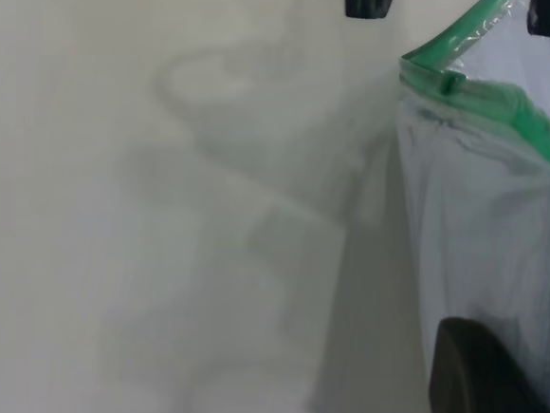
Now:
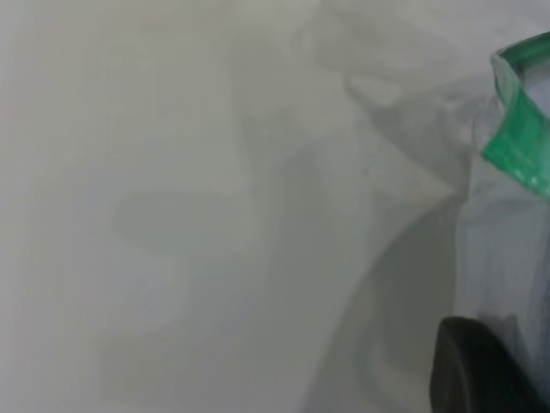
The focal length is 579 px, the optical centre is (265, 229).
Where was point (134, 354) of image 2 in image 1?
[81, 350]
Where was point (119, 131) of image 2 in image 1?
[60, 95]
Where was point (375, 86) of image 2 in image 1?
[347, 28]
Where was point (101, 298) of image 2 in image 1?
[44, 288]
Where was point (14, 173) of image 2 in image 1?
out of view
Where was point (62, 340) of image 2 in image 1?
[0, 338]
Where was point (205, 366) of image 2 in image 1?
[162, 358]
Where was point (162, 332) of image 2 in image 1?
[113, 323]
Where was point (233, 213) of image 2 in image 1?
[191, 182]
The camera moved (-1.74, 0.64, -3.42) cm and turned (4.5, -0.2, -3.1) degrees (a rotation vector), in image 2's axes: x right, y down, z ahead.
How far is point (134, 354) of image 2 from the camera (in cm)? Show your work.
Match in image 1: (81, 350)
Lens distortion: small
Without the rotation = (81, 350) rotated by (-4.5, 0.2, 3.1) degrees = (72, 388)
Shift in x = 72 − 134 = -62 px
Pixels from centre = 72 − 265 = -193 px
Depth = (focal length × move right − pixels from centre × move ahead) ÷ shift = (579 × (-1.74) − (-193) × (-3.42)) ÷ (-62) = (-1007.46 − 660.06) ÷ (-62) = -1667.52 ÷ (-62) = 26.9 cm
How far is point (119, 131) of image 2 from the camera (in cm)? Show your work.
Match in image 1: (60, 95)
Lens distortion: small
Without the rotation = (60, 95) rotated by (-4.5, 0.2, 3.1) degrees = (72, 132)
Shift in x = 72 − 119 = -47 px
Pixels from centre = 72 − 265 = -193 px
Depth = (focal length × move right − pixels from centre × move ahead) ÷ shift = (579 × (-1.74) − (-193) × (-3.42)) ÷ (-47) = (-1007.46 − 660.06) ÷ (-47) = -1667.52 ÷ (-47) = 35.5 cm
